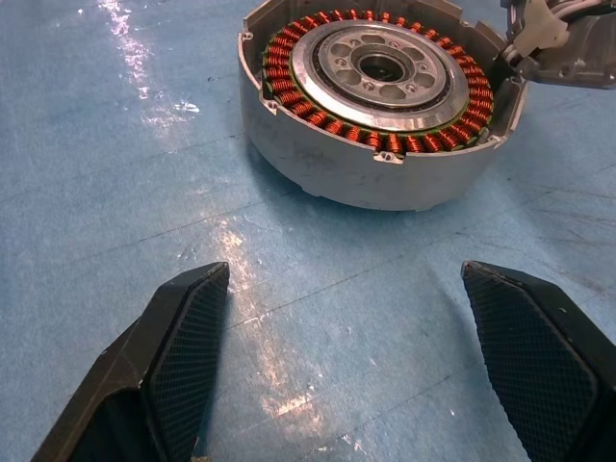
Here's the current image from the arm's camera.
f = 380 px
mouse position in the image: not visible
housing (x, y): 375,105
